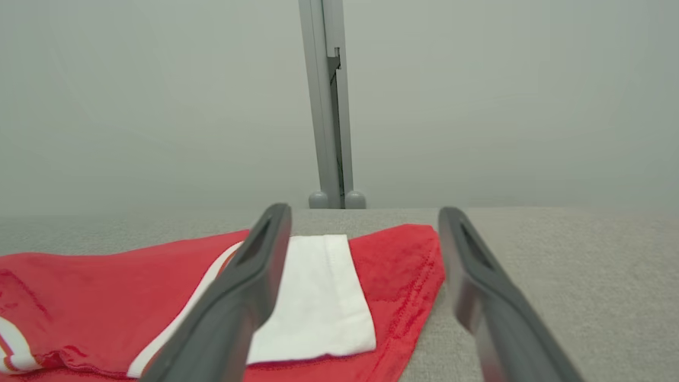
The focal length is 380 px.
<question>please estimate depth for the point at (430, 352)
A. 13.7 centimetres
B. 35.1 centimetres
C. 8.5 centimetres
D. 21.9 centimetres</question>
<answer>D</answer>
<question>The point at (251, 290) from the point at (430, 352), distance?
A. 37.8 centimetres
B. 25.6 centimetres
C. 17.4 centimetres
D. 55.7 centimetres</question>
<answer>C</answer>
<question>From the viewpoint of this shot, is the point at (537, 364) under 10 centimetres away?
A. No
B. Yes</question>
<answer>B</answer>
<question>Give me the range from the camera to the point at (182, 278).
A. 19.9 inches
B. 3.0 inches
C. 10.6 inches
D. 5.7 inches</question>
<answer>C</answer>
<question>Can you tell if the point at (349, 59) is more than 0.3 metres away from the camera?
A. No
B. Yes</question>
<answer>B</answer>
